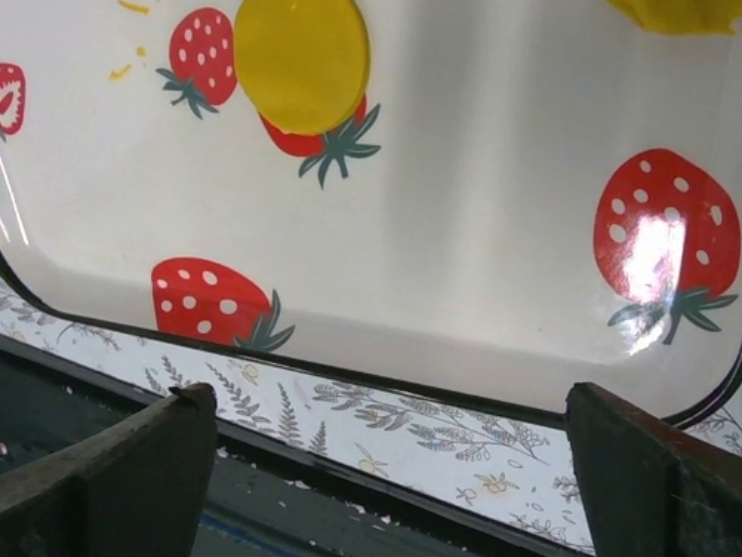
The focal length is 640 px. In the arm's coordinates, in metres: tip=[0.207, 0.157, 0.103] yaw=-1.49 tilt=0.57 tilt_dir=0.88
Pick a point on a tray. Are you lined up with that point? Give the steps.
Tray: pixel (471, 251)
Spot straight below the gripper: (507, 249)
Offset right in the image ~ -0.013 m
Offset up in the image ~ -0.003 m
Image right, in the arm's axes = (cos(yaw), sin(yaw)) = (cos(-1.49), sin(-1.49)) = (0.081, -0.997)
Image up, in the arm's axes = (-sin(yaw), cos(yaw)) = (0.997, 0.081)
Move = offset right * image right + offset up * image up = -0.013 * (0.081, -0.997) + (-0.003) * (0.997, 0.081) = (-0.004, 0.013) m
Goal = tip + move = (0.207, 0.157) + (-0.004, 0.013) = (0.203, 0.170) m
Length of the move = sqrt((-0.004)**2 + 0.013**2) = 0.014 m
Lined up (within 0.02 m)? 0.014 < 0.02, so yes
